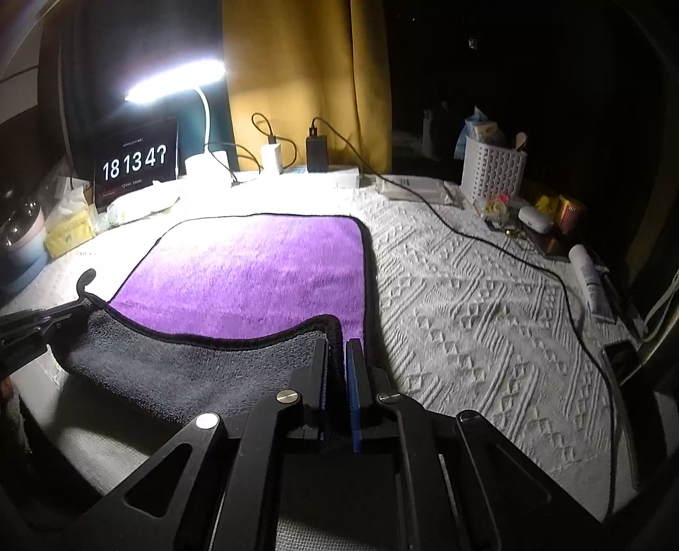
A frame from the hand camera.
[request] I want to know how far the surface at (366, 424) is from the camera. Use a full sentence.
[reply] The range from the camera to the surface at (366, 424) is 6.8 centimetres.
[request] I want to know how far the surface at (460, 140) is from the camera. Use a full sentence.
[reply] The range from the camera to the surface at (460, 140) is 42.8 centimetres.
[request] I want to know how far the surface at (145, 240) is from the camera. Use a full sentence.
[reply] The range from the camera to the surface at (145, 240) is 32.7 centimetres.
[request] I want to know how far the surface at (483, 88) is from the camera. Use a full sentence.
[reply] The range from the camera to the surface at (483, 88) is 36.5 centimetres.
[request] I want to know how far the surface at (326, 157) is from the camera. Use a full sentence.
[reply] The range from the camera to the surface at (326, 157) is 44.3 centimetres.
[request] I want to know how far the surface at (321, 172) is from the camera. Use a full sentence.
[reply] The range from the camera to the surface at (321, 172) is 45.6 centimetres.
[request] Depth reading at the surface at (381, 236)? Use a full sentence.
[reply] The camera depth at the surface at (381, 236) is 32.6 centimetres.
